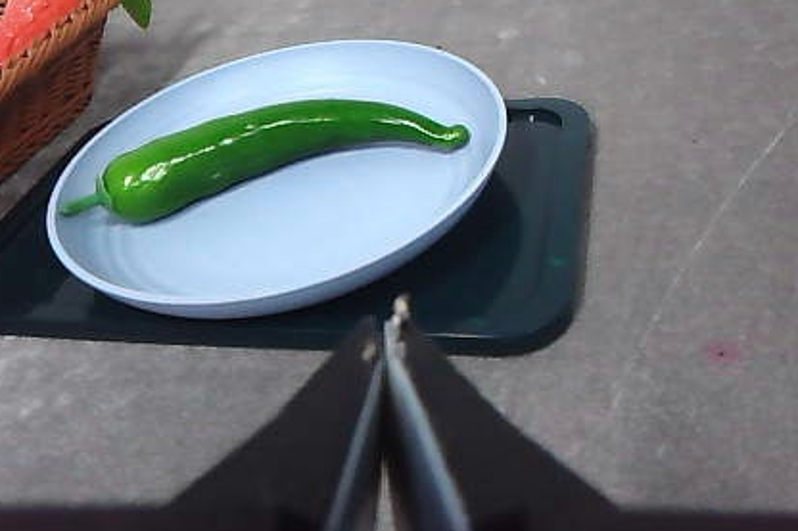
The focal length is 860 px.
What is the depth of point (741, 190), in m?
0.339
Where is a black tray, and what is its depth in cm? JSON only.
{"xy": [524, 263], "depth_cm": 32.0}
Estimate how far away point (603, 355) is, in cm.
28.2
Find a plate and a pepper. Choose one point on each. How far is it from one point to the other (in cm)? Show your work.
Plate: pixel (313, 242), depth ≈ 35.0 cm
Pepper: pixel (258, 144), depth ≈ 38.4 cm
Difference in the image plane ≈ 4.9 cm
Depth difference = 38.4 - 35.0 = 3.4 cm
Distance = √(difference in the image plane² + depth difference²) = √(4.9² + 3.4²) = 6.0 cm
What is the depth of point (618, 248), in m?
0.324
